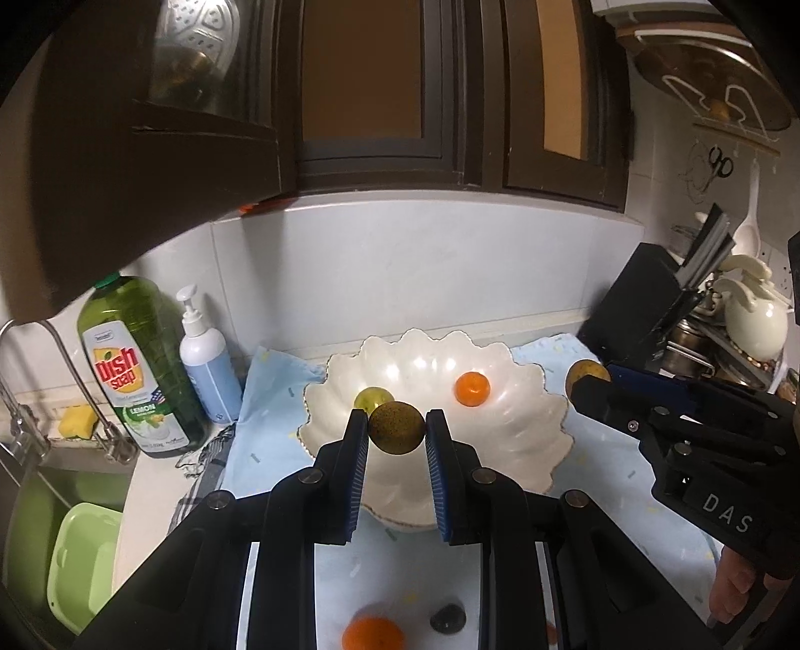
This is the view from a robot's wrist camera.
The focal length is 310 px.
### Where in the image can you see the pump bottle? Write "absent" for anything that's not in the picture.
[207, 360]

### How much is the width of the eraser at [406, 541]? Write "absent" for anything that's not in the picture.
absent

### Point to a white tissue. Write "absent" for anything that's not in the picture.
absent

### Where in the image can you see an orange mandarin? Write "absent" for anything that's not in the picture.
[471, 387]

